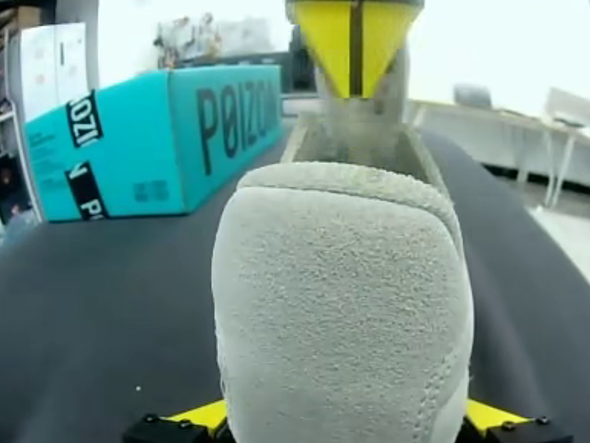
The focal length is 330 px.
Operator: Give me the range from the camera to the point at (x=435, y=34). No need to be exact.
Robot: 2.4 metres, roughly.
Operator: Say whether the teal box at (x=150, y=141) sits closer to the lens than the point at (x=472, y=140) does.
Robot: yep
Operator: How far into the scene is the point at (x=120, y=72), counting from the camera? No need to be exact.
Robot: 2.9 metres.
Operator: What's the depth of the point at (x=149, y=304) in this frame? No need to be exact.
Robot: I'd say 0.2 metres.
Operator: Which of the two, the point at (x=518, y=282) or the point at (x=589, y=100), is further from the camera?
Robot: The point at (x=589, y=100) is further away.
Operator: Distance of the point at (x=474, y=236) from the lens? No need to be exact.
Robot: Somewhere near 0.3 metres.
